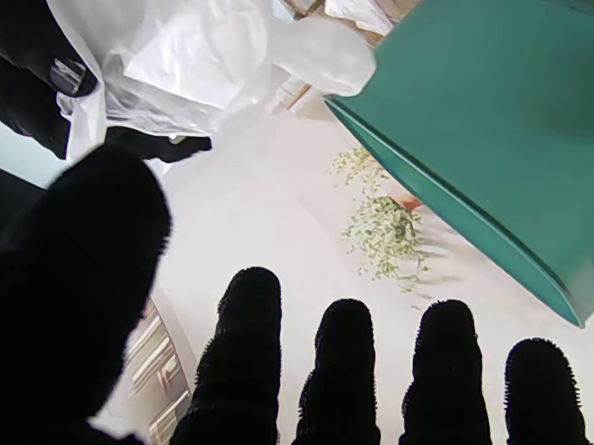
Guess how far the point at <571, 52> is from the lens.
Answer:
27.4 cm or so.
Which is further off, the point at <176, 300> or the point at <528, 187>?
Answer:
The point at <176, 300> is farther.
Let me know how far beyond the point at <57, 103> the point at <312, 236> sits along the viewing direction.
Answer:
The point at <312, 236> is farther by 62.3 cm.
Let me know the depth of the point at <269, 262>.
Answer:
Around 88.1 cm.
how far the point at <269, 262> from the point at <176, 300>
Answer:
My estimate is 24.0 cm.
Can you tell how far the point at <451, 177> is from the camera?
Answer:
Around 27.5 cm.
